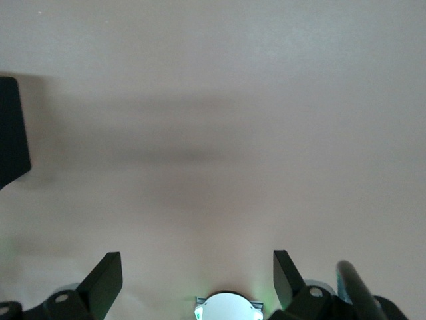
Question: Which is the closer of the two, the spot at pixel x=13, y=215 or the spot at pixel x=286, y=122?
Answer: That would be the spot at pixel x=286, y=122.

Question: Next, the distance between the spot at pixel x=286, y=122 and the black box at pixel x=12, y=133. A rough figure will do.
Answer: Around 595 mm.

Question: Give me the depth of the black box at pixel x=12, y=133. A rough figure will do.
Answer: Somewhere near 561 mm.

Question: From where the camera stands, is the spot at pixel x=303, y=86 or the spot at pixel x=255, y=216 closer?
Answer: It's the spot at pixel x=303, y=86.

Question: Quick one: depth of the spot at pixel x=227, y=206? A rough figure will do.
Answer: I'd estimate 614 mm.

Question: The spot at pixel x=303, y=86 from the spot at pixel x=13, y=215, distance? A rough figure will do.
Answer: Roughly 808 mm.

